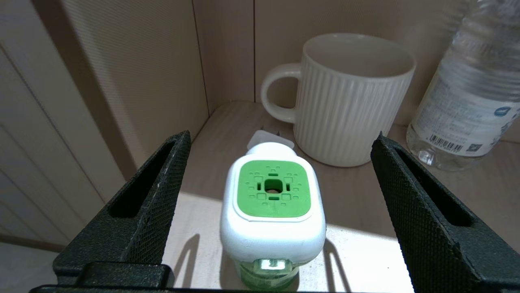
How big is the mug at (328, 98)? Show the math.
Physical span ≈ 12.4 cm
Endpoints: (305, 153), (357, 34)
Span in the image = √((357 − 305)² + (153 − 34)²) = 130 px
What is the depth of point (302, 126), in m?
0.25
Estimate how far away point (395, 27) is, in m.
0.25
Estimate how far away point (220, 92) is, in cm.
32.7
